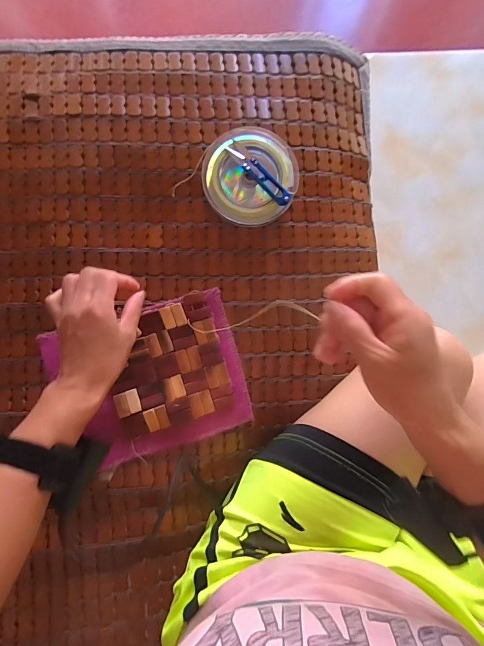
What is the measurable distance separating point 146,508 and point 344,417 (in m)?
0.272

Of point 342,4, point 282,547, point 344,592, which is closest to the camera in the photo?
point 344,592

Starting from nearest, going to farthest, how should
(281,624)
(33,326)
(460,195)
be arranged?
(281,624)
(33,326)
(460,195)

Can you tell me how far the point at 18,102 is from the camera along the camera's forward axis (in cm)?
43.8

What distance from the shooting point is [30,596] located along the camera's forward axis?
0.426m

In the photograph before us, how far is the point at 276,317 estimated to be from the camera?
45.2 centimetres

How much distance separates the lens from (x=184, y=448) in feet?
1.453

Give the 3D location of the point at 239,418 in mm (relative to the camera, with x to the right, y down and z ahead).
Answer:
(-3, 119, 444)

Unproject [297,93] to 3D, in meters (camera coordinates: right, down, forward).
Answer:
(0.071, -0.296, 0.458)

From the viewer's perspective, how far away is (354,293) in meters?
0.268

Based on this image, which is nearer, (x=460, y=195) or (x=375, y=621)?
(x=375, y=621)

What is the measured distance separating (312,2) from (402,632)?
2.545 metres

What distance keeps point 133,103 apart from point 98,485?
0.473m

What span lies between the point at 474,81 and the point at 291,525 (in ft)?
3.482

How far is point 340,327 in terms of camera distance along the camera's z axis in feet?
0.866

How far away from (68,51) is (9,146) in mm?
150

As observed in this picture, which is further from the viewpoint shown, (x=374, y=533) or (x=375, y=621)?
(x=374, y=533)

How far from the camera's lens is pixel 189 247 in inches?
17.46

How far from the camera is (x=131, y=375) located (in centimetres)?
43.1

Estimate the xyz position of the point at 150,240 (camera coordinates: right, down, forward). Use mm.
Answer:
(-114, -102, 443)

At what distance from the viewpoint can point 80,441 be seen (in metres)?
0.334

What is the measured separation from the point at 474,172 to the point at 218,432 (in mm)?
860

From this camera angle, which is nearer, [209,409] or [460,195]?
[209,409]
